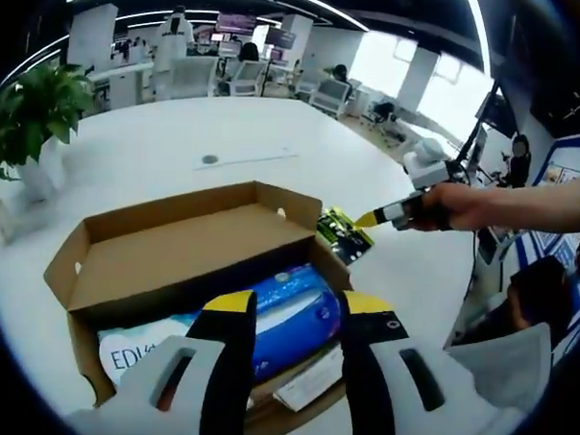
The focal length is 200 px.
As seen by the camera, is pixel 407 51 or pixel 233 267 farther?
pixel 407 51

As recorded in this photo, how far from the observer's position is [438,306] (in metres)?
0.288

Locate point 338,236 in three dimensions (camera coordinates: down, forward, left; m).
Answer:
(0.035, 0.359, -0.087)

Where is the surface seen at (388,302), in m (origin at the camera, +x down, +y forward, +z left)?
(0.140, 0.282, -0.158)

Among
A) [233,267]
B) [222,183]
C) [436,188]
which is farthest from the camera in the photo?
[222,183]

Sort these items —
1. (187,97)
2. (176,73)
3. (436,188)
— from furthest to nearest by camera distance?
(187,97)
(176,73)
(436,188)

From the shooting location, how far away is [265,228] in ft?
0.828

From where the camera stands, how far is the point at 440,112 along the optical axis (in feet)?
10.260

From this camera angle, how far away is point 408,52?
3.025 metres

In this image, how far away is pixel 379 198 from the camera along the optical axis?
496 mm

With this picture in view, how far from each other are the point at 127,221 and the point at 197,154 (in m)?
0.269

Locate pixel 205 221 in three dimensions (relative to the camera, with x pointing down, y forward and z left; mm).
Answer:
(6, 276, 122)

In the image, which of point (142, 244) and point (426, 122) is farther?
point (426, 122)

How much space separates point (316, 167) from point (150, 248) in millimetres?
432

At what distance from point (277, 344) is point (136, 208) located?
25.2 centimetres

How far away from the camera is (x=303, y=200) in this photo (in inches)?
9.88

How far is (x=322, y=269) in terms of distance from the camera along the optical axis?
229mm

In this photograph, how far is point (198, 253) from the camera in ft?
0.656

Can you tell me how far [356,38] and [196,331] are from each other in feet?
21.149

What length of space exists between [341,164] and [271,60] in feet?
11.516

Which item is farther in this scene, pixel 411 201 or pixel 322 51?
pixel 322 51

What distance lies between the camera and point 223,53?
2292 mm

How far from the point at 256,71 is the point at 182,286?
9.530ft
